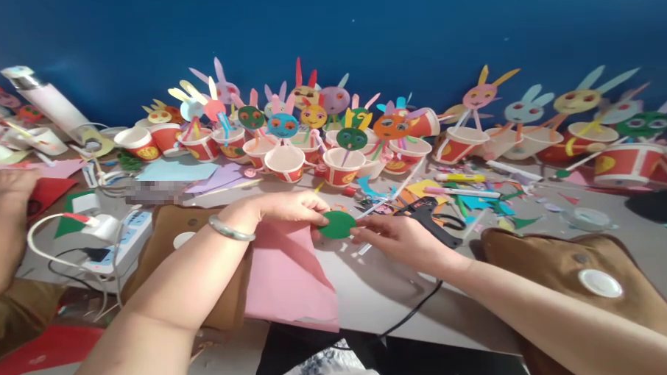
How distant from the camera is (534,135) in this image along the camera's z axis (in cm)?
56.8

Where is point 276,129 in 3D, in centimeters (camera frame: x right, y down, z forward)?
(-9.7, -13.1, 38.8)

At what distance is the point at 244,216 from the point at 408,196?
12.66 inches

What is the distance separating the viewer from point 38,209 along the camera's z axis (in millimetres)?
348

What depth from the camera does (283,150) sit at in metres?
0.419

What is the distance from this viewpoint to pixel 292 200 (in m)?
0.307

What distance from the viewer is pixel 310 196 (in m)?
0.331

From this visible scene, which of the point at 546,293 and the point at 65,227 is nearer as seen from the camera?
the point at 546,293

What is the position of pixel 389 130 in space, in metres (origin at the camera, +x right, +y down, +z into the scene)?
(0.091, -0.130, 0.431)

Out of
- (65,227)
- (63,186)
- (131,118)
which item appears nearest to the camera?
(65,227)

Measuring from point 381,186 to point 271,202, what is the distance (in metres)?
0.280

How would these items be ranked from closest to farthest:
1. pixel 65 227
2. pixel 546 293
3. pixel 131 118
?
1. pixel 546 293
2. pixel 65 227
3. pixel 131 118

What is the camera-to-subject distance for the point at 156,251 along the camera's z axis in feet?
0.938

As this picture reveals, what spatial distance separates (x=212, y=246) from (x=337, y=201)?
260 mm

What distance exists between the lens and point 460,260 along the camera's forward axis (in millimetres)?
280

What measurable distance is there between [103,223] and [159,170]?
0.213 m

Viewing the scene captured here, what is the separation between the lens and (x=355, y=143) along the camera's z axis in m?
0.415

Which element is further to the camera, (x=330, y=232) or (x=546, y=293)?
(x=330, y=232)

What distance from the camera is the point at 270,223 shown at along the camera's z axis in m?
0.369

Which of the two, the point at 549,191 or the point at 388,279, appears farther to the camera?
the point at 549,191

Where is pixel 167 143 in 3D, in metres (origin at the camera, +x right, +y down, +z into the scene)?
(-0.381, -0.137, 0.476)

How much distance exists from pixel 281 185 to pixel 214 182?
5.44 inches

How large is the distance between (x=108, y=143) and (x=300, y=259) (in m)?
0.616
